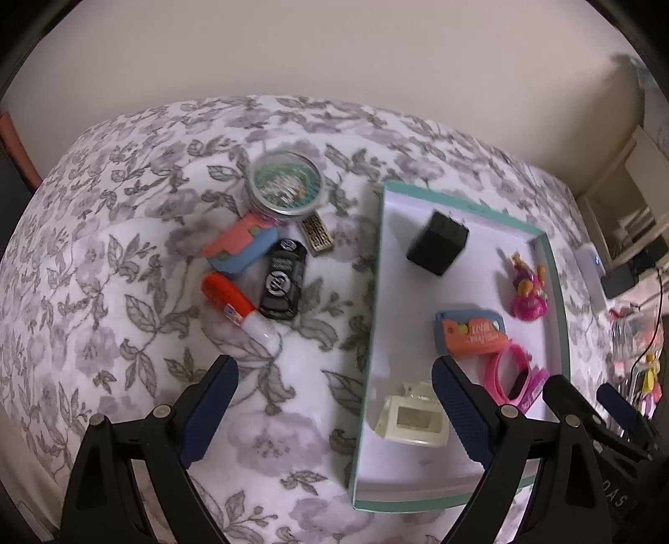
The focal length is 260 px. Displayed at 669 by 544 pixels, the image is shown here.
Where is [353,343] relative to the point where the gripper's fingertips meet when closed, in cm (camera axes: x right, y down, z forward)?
(1.7, 1.1, 7.8)

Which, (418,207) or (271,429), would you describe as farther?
(418,207)

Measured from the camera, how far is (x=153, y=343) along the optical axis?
0.191m

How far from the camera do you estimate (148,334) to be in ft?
0.633

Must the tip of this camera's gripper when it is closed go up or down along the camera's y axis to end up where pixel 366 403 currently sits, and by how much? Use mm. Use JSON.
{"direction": "down", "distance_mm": 47}

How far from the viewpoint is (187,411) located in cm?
6.9

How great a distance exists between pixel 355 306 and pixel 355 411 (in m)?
0.089

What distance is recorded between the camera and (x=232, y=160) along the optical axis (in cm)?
28.2

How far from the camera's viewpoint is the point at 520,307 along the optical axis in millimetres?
208

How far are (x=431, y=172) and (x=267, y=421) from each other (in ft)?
1.114

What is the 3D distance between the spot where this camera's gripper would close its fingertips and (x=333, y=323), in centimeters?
8.4

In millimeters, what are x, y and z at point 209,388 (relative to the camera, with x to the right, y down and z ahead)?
(-46, 38, 83)

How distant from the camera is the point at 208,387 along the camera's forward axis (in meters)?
0.083

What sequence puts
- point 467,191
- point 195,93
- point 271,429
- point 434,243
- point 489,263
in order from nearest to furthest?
point 271,429
point 434,243
point 489,263
point 467,191
point 195,93

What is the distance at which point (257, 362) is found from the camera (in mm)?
196

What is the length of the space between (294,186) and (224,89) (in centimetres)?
37.3

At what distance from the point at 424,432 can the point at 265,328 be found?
0.146 m

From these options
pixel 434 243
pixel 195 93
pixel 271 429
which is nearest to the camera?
pixel 271 429

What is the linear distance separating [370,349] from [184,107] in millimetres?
543

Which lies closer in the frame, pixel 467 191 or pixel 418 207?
pixel 418 207

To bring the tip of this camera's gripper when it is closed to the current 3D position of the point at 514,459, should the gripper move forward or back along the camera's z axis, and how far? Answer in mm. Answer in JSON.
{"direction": "back", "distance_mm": 85}

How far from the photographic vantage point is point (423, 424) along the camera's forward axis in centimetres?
16.0

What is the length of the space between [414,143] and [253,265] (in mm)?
290

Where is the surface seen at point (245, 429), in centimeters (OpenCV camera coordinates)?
(-7.0, 11.2, 17.3)

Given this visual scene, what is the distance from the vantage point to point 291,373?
195 millimetres

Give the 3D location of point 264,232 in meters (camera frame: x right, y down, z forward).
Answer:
(-0.063, -0.050, 0.223)

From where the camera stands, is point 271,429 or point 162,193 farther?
point 162,193
